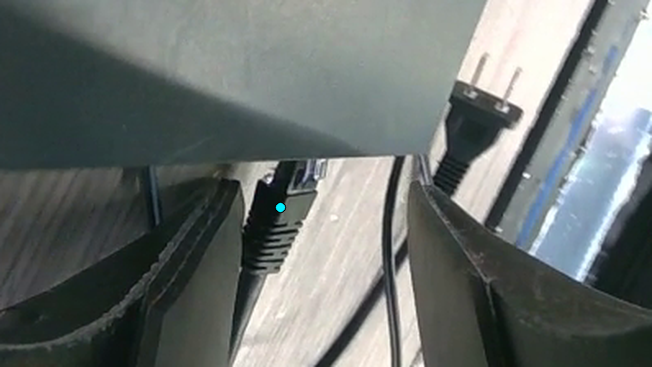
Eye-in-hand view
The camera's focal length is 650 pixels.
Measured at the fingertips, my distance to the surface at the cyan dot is 0.9 cm.
